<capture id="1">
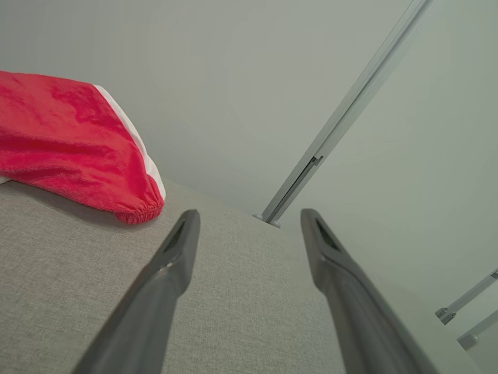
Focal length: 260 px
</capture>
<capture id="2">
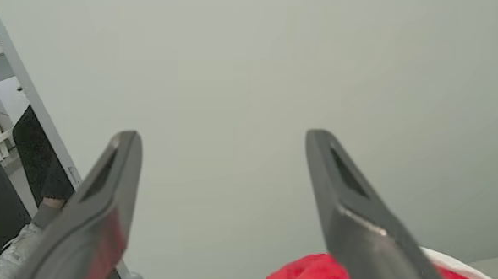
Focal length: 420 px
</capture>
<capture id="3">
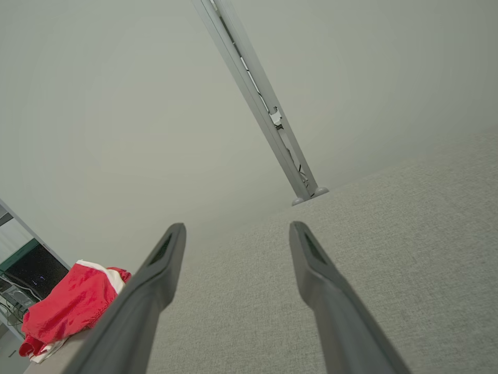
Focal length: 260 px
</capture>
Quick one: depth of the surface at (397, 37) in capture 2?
The picture puts the surface at (397, 37) in capture 2 at a depth of 23.7 inches.

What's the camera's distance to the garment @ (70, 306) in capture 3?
Along the camera's viewing axis, the garment @ (70, 306) in capture 3 is 18.5 inches out.

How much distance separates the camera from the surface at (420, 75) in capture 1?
The depth of the surface at (420, 75) in capture 1 is 25.8 inches.

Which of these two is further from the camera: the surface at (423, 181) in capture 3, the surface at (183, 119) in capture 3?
Of the surface at (423, 181) in capture 3 and the surface at (183, 119) in capture 3, the camera is farther from the surface at (183, 119) in capture 3.

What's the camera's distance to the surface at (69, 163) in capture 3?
The picture puts the surface at (69, 163) in capture 3 at a depth of 30.7 inches.

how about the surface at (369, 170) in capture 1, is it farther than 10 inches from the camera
Yes.

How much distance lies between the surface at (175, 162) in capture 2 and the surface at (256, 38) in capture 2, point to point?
In the real scene, the surface at (175, 162) in capture 2 and the surface at (256, 38) in capture 2 are separated by 10.5 inches, point to point.

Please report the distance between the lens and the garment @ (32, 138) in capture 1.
The scene depth at the garment @ (32, 138) in capture 1 is 9.9 inches.

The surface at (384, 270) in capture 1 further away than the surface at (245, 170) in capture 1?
Yes.

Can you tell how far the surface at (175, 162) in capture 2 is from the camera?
The distance between the lens and the surface at (175, 162) in capture 2 is 29.2 inches.

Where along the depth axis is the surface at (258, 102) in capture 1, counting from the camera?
The surface at (258, 102) in capture 1 lies at roughly 25.9 inches from the camera.

